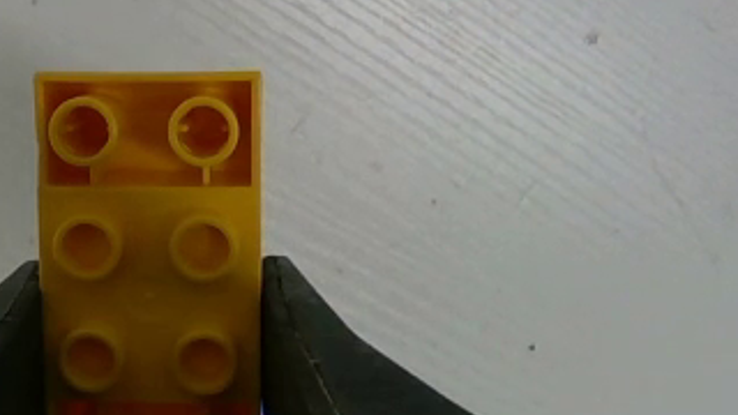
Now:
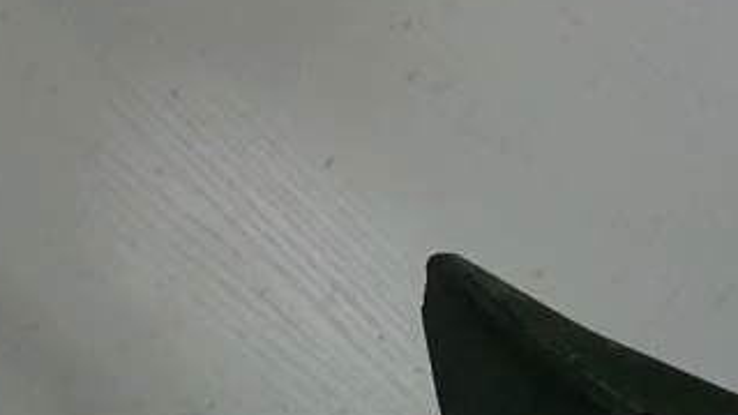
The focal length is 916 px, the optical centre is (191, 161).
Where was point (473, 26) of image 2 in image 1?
out of view
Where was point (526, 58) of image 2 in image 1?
out of view
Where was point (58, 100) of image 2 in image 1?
out of view
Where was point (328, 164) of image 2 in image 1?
out of view
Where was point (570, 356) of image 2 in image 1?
on the gripper
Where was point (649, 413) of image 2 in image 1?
on the gripper
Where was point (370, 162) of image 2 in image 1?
out of view
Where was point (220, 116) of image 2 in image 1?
out of view
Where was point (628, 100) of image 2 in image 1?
out of view
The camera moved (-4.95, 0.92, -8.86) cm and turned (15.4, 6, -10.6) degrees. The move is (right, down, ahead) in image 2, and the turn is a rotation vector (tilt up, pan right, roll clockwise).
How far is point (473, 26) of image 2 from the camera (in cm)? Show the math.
In image 1: out of view, so can't triangulate
Estimated depth: about 33.7 cm
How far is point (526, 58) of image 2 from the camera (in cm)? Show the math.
In image 1: out of view, so can't triangulate
Estimated depth: about 33.8 cm
